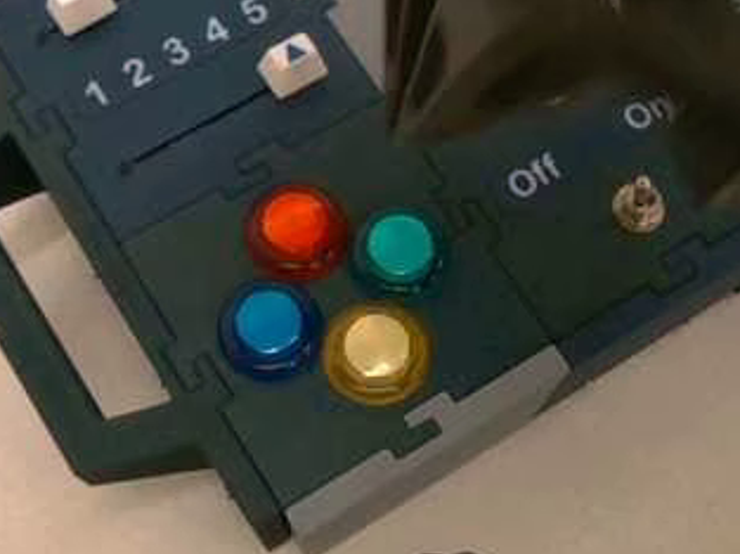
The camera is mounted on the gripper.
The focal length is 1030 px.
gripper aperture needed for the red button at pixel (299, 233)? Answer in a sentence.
The estimated width of the red button at pixel (299, 233) is 3.2 cm.
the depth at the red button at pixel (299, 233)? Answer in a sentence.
Relative to the camera, the red button at pixel (299, 233) sits at a depth of 32.3 cm.
